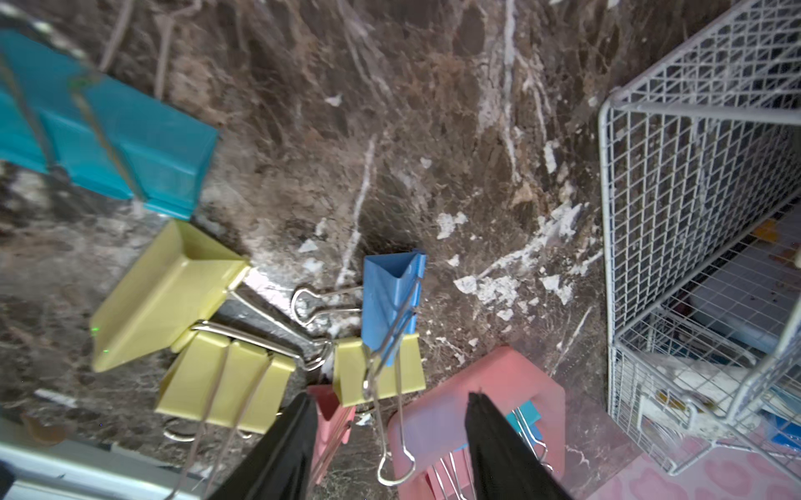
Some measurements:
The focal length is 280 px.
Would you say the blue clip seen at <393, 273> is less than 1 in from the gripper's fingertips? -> no
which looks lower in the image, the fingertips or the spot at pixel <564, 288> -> the fingertips
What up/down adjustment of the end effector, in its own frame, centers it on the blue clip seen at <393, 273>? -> 0.8 in up
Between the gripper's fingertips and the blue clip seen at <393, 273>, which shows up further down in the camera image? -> the gripper's fingertips
